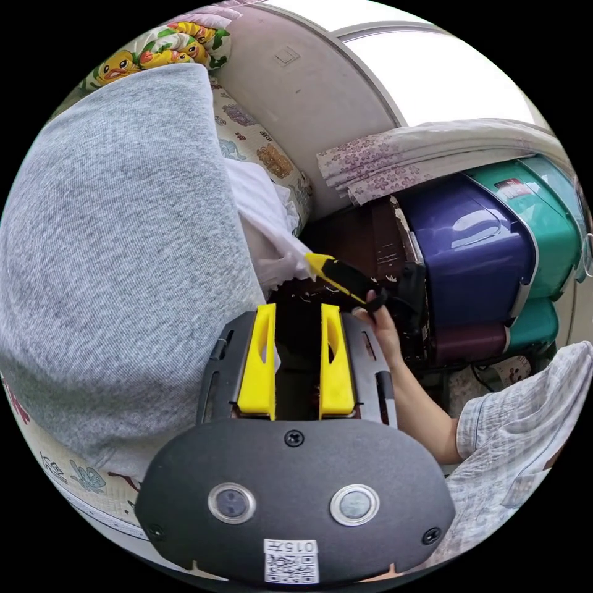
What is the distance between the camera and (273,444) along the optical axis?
0.145ft
